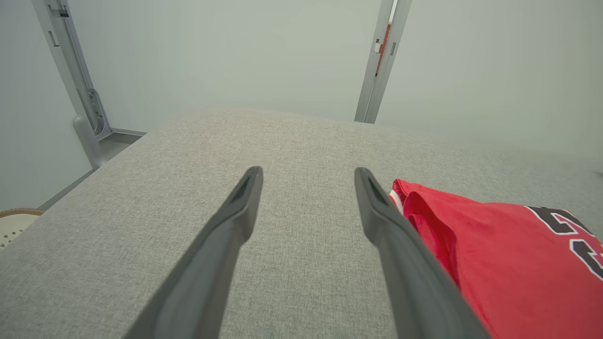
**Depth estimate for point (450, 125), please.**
765 millimeters

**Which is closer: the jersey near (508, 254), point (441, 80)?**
the jersey near (508, 254)

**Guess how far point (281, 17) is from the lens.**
650 millimeters

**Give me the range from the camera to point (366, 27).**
643 millimeters

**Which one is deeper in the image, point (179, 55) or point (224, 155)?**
point (179, 55)

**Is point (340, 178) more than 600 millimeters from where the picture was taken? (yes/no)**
no

